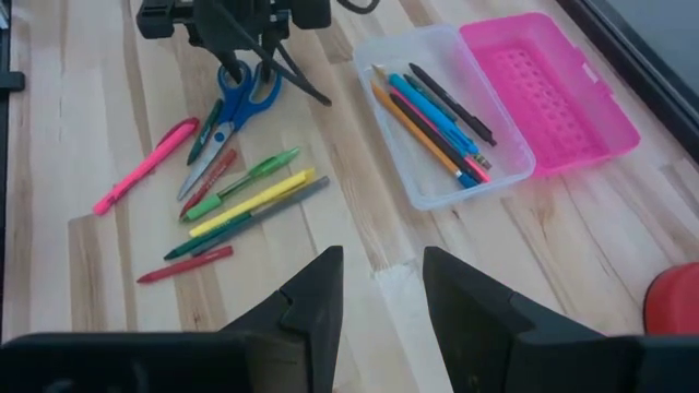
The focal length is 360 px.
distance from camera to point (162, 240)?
~0.339 meters

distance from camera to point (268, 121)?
~0.402 meters

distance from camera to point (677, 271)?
~0.338 meters

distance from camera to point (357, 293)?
~0.327 meters

